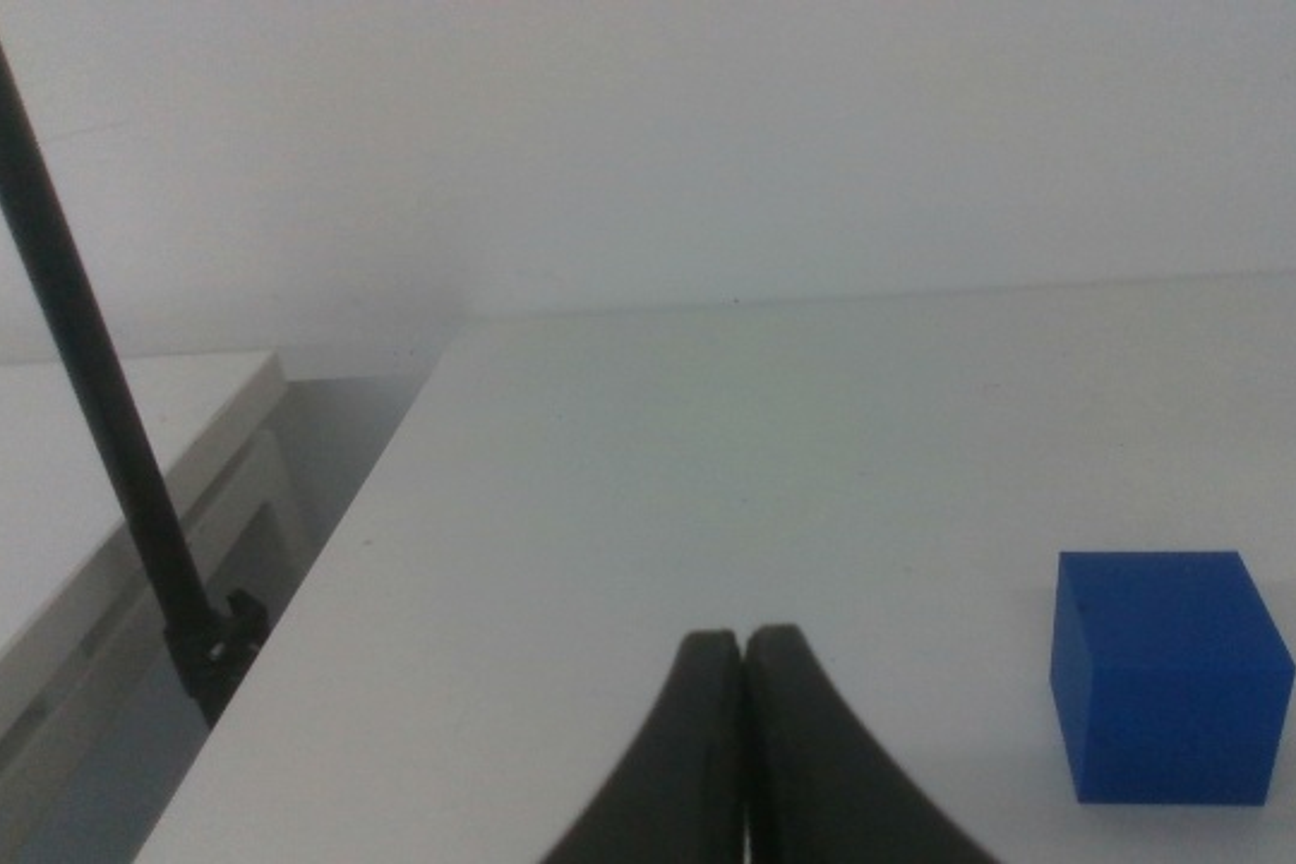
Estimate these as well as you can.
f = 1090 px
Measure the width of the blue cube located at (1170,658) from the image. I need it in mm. 65
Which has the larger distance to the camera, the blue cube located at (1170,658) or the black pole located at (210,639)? black pole
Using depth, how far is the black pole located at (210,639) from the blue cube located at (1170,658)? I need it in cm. 38.5
